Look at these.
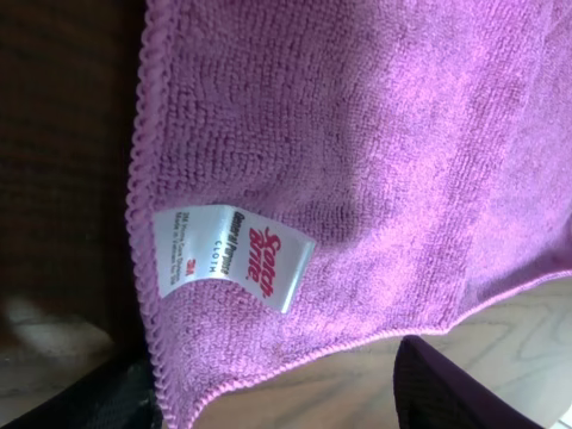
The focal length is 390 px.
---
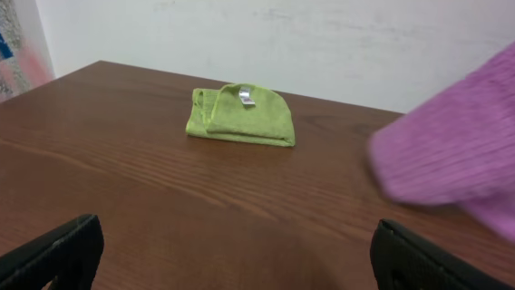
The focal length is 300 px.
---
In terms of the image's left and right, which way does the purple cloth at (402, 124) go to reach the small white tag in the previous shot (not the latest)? left
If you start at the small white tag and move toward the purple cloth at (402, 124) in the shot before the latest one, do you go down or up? up
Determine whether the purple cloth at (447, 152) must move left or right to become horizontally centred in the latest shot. left
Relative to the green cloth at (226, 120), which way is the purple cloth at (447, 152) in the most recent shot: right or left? right
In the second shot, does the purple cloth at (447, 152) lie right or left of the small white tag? right
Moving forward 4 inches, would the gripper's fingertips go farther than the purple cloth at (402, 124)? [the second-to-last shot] Yes
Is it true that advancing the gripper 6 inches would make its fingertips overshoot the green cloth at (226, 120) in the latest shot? No
